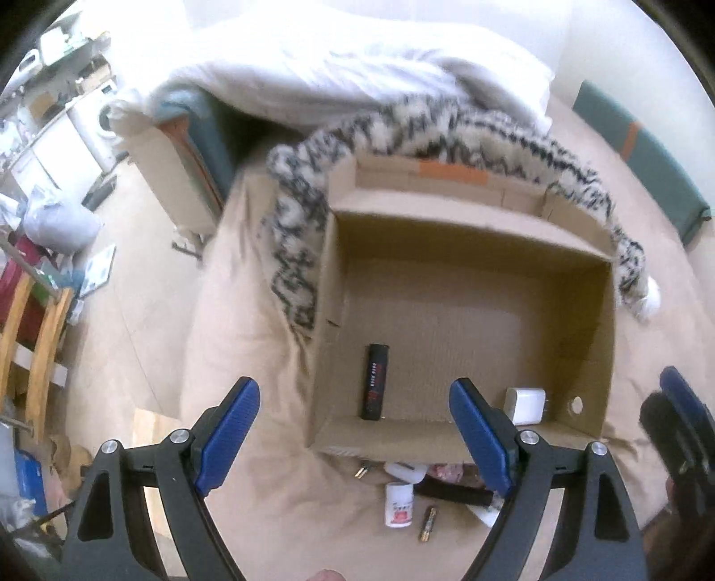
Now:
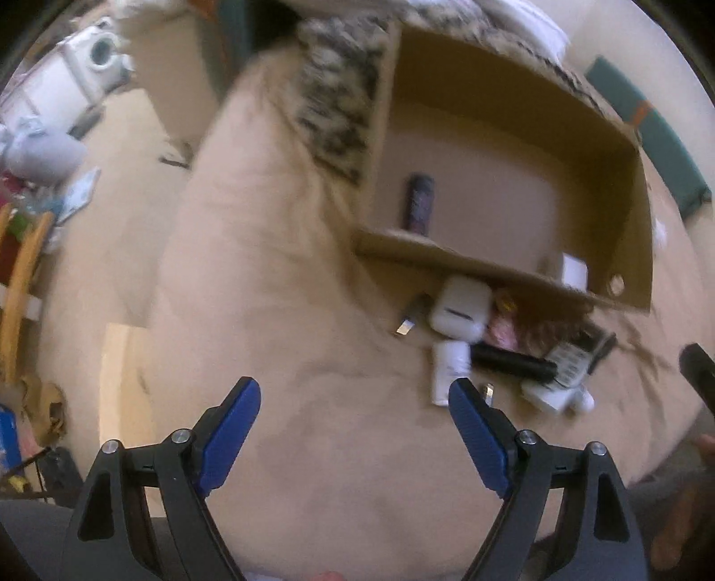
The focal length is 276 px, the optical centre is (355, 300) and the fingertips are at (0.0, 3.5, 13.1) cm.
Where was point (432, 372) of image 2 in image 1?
[384, 504]
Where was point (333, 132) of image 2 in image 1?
[299, 308]
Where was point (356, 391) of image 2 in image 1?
[329, 515]
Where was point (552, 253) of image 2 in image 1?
[509, 388]
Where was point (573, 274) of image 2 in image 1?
[525, 411]
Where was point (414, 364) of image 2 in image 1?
[370, 496]
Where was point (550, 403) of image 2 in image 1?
[486, 521]
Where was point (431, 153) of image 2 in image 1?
[389, 314]
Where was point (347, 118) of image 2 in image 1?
[310, 290]
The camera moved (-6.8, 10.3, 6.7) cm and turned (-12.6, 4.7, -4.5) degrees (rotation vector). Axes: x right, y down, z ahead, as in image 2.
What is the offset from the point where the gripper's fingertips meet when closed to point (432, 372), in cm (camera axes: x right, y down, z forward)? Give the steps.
Same point in image 1: (384, 504)
Lens distortion: large, but it mostly cancels out here
Without the rotation = (384, 504) rotated by (12.6, -4.7, 4.5) degrees = (347, 422)
Shift in x = 347 - 432 = -85 px
Pixels from centre = 347 - 355 = -8 px
Depth = (focal length * move right - pixels from centre * move ahead) / shift = (276 * (-6.8) - (-8) * 6.7) / (-85) = (-1876.8 - (-53.6)) / (-85) = -1823.2 / (-85) = 21.4 cm
Right of the camera: about 6.4 cm
Down from the camera: about 5.9 cm
From the fingertips = (right, down, depth) - fingertips = (6.4, 5.9, 21.4) - (0.0, 3.5, 13.1) = (6.4, 2.4, 8.3) cm
Between the fingers? no
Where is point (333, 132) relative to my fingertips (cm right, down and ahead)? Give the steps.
Same point in image 1: (299, 308)
Lens distortion: too large to triangulate
Depth by eye: about 24.1 cm
Right of the camera: about -2.2 cm
Down from the camera: about -16.9 cm
From the fingertips = (right, down, depth) - fingertips = (-2.2, -16.9, 24.1) - (0.0, 3.5, 13.1) = (-2.2, -20.4, 11.0) cm
Between the fingers? no
